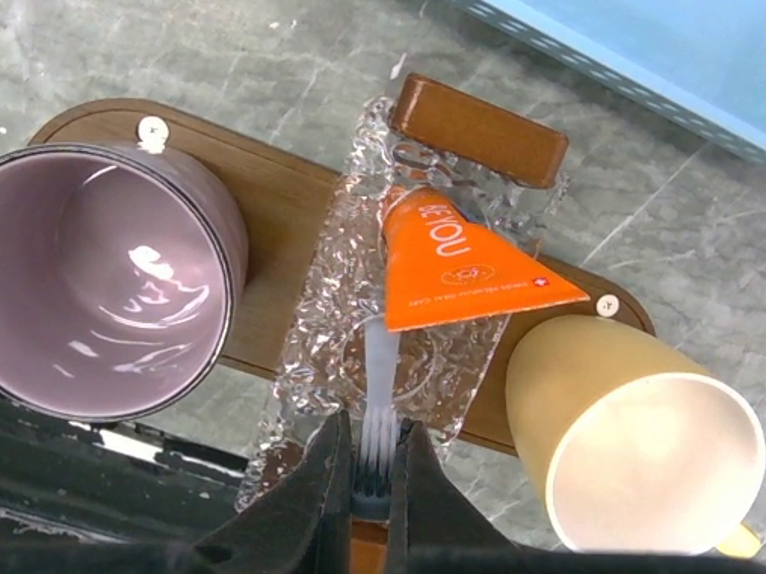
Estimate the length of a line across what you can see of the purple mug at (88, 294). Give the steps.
Physical size ~ 8.7 cm
Endpoints: (88, 145), (88, 420)
Size in the image = 420 - 145 = 275 px
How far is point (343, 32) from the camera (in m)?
0.286
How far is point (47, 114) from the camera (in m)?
0.285
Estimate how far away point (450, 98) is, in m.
0.210
